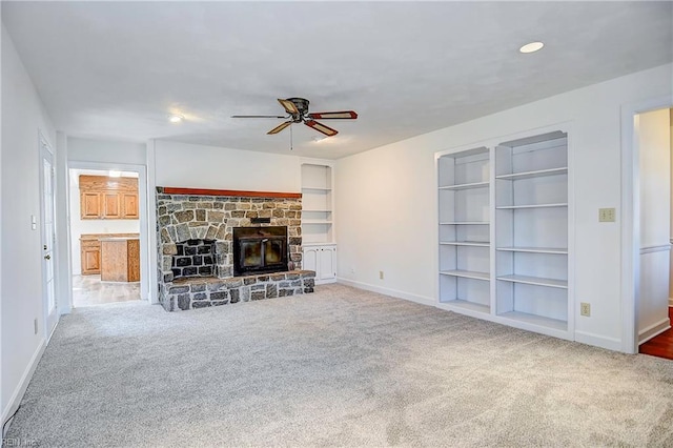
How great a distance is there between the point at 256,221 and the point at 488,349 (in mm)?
4119

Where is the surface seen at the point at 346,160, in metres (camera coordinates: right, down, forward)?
(0.19, -1.19, 7.04)

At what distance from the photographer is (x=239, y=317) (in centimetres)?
482

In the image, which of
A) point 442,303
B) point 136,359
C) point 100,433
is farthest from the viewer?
point 442,303

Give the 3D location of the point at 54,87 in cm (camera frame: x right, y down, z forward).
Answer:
(-260, -126, 348)

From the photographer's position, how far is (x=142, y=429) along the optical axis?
222cm

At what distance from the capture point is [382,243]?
20.5 feet

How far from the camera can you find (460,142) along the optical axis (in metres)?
4.86

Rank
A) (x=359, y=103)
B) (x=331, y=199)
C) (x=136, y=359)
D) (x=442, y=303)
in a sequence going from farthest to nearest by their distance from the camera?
(x=331, y=199) > (x=442, y=303) > (x=359, y=103) > (x=136, y=359)

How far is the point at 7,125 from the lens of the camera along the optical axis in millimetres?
2547

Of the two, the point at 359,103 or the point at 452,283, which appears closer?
the point at 359,103

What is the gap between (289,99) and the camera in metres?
3.66

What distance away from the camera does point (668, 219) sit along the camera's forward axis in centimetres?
405

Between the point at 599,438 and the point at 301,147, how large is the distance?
5.17 meters

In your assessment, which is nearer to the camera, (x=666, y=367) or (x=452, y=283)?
(x=666, y=367)

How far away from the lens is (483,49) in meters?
2.79

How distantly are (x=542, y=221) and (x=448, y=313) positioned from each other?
5.19ft

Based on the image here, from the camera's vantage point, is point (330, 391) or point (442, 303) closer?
point (330, 391)

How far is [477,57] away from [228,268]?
4558 mm

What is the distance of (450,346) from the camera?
3.59 meters

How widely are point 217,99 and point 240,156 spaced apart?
2639 mm

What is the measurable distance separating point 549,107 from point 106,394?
4.69 metres

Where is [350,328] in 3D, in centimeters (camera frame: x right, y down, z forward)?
(16, 117, 421)
